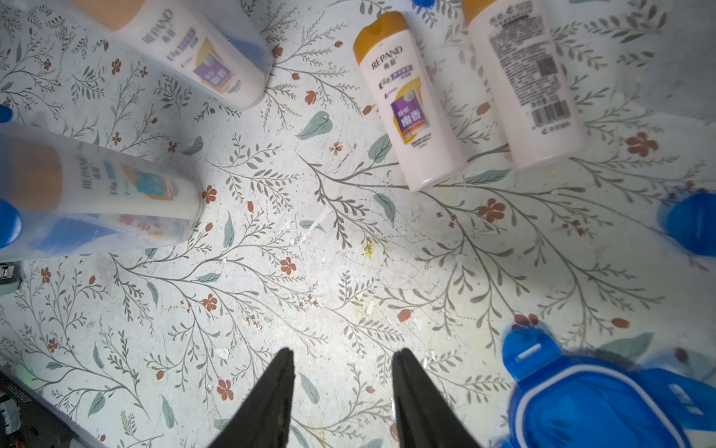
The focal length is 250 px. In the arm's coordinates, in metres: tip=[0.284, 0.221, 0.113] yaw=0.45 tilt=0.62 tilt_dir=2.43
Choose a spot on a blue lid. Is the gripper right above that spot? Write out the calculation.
Blue lid: pixel (596, 400)
Spot straight below the gripper: (384, 304)
Gap right in the picture ≈ 0.129 m
Gap up in the picture ≈ -0.043 m
Picture right, in the arm's axes = (cos(yaw), sin(yaw)) = (cos(0.45), sin(0.45)) = (0.900, 0.435)
Picture up, in the arm's axes = (-sin(yaw), cos(yaw)) = (-0.435, 0.900)
Move = gap right × picture right + gap up × picture up = 0.129 × (0.900, 0.435) + (-0.043) × (-0.435, 0.900) = (0.135, 0.017) m
Target = tip + move = (0.284, 0.221) + (0.135, 0.017) = (0.419, 0.238) m
Length of the move = √(0.135² + 0.017²) = 0.136 m
Lined up (within 0.02 m)? 0.136 ≥ 0.02, so no
